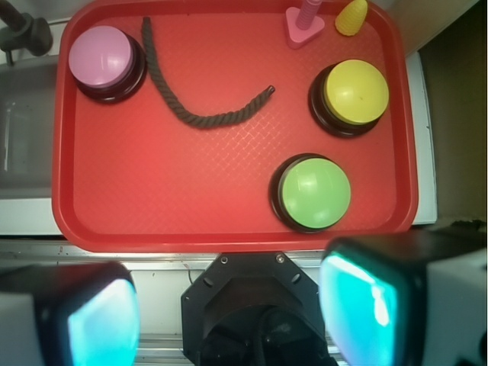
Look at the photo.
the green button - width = 7.0 cm
